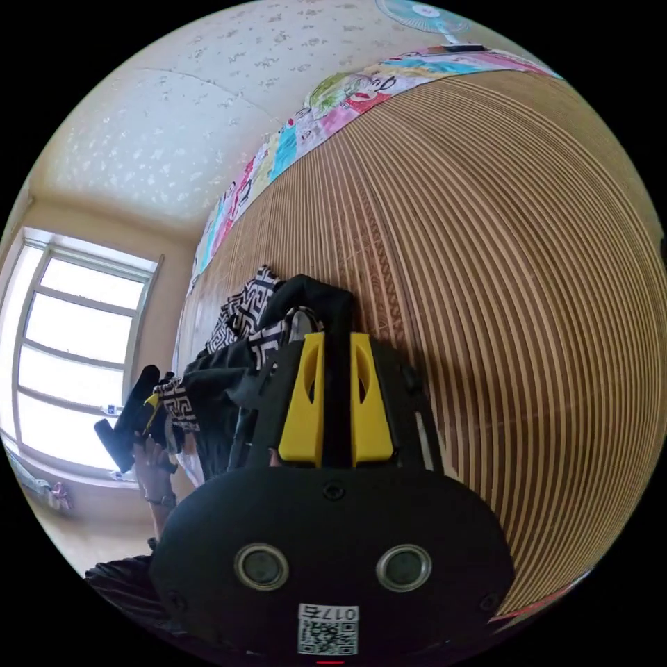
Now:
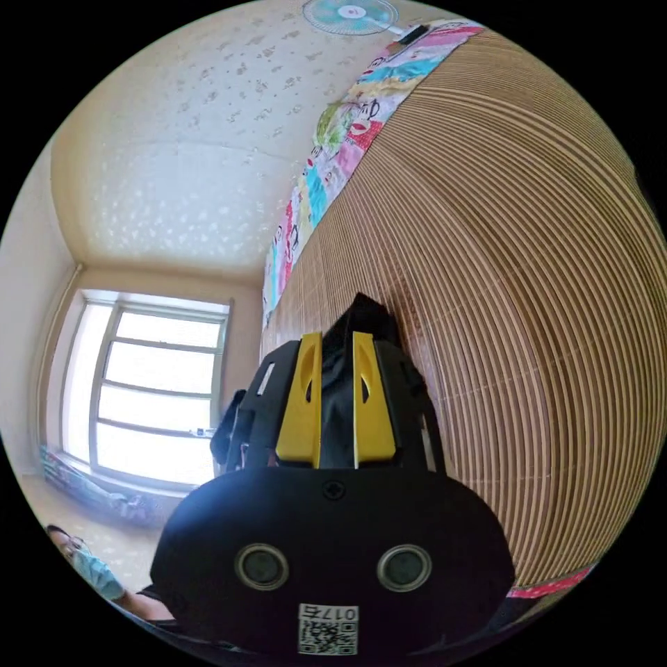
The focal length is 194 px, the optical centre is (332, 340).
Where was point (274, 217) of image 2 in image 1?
[231, 171]
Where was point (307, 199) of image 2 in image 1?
[273, 154]
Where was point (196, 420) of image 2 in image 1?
[108, 394]
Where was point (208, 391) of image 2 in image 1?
[122, 361]
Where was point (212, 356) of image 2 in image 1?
[129, 319]
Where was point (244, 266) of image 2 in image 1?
[184, 220]
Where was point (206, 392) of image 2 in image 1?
[120, 363]
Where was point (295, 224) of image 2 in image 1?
[250, 179]
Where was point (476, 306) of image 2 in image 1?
[498, 308]
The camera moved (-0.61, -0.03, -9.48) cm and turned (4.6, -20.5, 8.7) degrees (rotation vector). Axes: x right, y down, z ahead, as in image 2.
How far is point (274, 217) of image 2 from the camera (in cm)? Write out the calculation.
Same point in image 1: (231, 171)
Lens distortion: too large to triangulate
Depth: about 121.0 cm
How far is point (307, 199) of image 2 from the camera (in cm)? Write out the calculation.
Same point in image 1: (273, 154)
Lens distortion: too large to triangulate
Depth: about 71.8 cm
